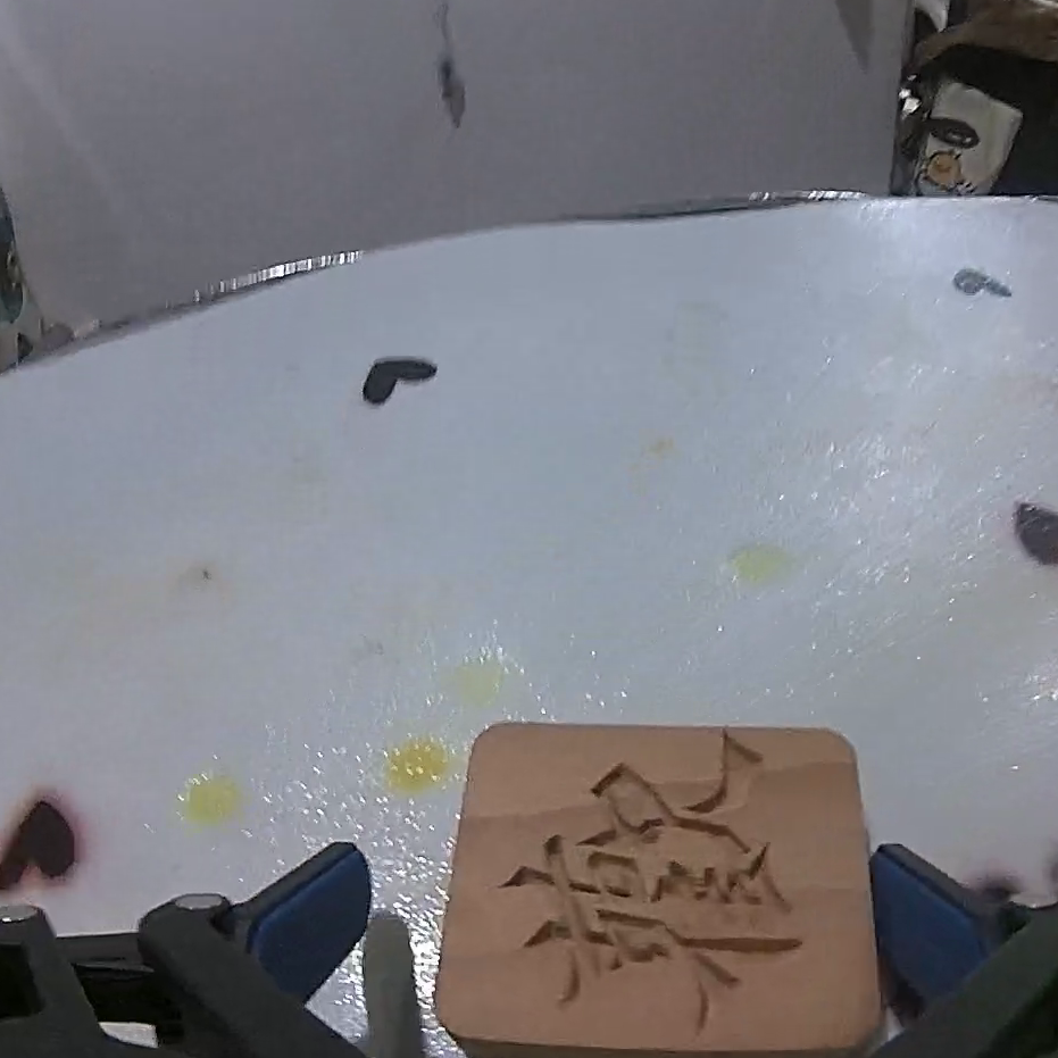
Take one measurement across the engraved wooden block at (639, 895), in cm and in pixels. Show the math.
Physical size ≈ 7.3 cm
Edge pixels: (449, 892), (869, 900)
Apparent size = sqrt((869 - 449)^2 + (900 - 892)^2) = 420 px
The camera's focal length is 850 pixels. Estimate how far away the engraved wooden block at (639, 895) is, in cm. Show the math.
Depth = focal length * physical size / apparent size = 850 * 7.3 / 420 = 14.8 cm
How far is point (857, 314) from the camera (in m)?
0.32
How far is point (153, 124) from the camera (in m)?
0.72
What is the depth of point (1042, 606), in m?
0.21
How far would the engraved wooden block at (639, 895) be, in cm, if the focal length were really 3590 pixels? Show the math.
Depth = focal length * physical size / apparent size = 3590 * 7.3 / 420 = 62.4 cm
